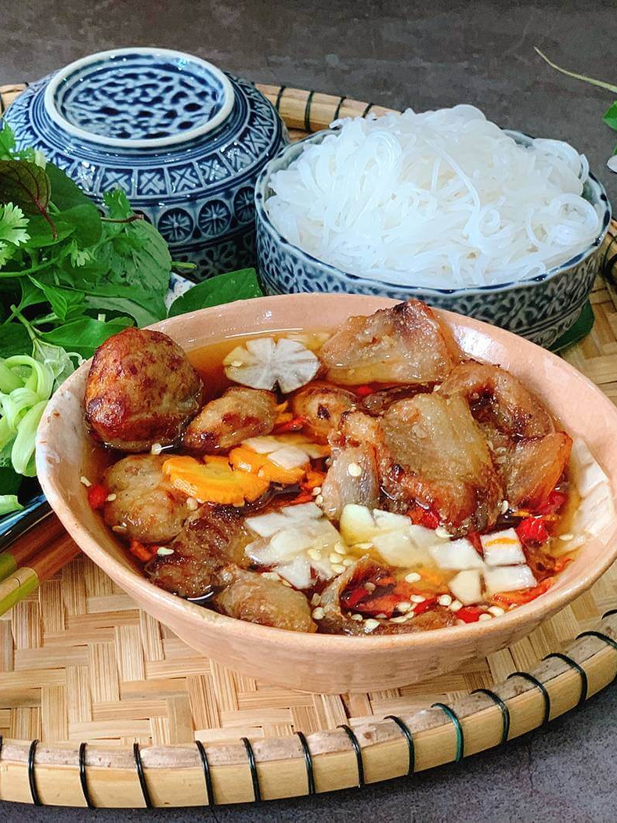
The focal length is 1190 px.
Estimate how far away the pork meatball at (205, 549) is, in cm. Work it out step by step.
Edges: (165, 590), (240, 515)
Real size ≈ 3.1 cm
Size in the image = √((240 - 165)² + (590 - 515)²) = 106 px
Depth = focal length × real size / size in the image = 1190 × 3.1 / 106 = 34.8 cm
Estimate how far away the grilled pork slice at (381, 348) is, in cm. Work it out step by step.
Edges: (319, 355), (461, 351)
Real size ≈ 4.6 cm
Size in the image = √((461 - 319)² + (355 - 351)²) = 142 px
Depth = focal length × real size / size in the image = 1190 × 4.6 / 142 = 38.5 cm
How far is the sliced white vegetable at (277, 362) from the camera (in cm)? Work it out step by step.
Edges: (228, 354), (318, 371)
Real size ≈ 3.1 cm
Size in the image = √((318 - 228)² + (371 - 354)²) = 92 px
Depth = focal length × real size / size in the image = 1190 × 3.1 / 92 = 40.1 cm
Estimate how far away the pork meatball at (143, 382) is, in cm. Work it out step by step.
Edges: (143, 328), (143, 452)
Real size ≈ 3.7 cm
Size in the image = 452 - 328 = 124 px
Depth = focal length × real size / size in the image = 1190 × 3.7 / 124 = 35.5 cm
